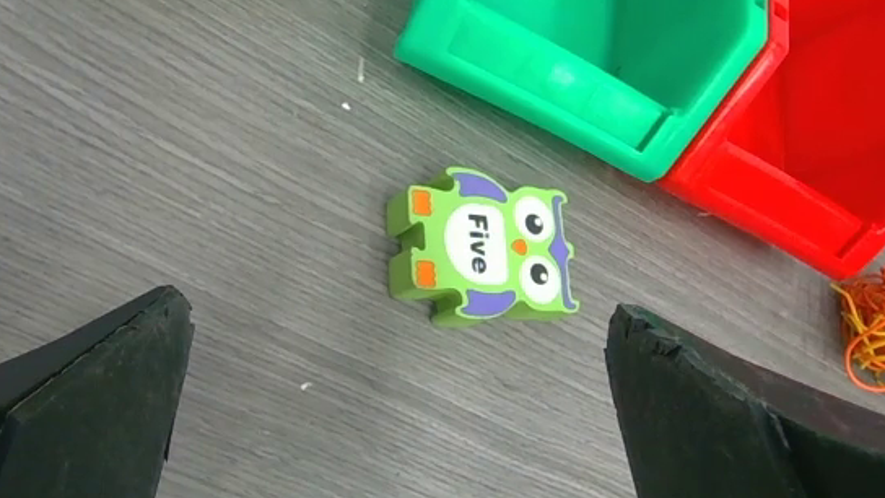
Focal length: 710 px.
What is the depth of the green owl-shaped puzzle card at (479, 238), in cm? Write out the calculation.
True size ≈ 5.3 cm
Opposite edges: (475, 171), (484, 319)
Size in the image = √((484 - 475)² + (319 - 171)²) = 148 px
Distance from the camera = focal length · true size / size in the image = 710 · 5.3 / 148 = 25.4 cm
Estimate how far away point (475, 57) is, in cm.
24.6
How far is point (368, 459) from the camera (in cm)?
22.6
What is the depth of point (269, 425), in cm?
21.5
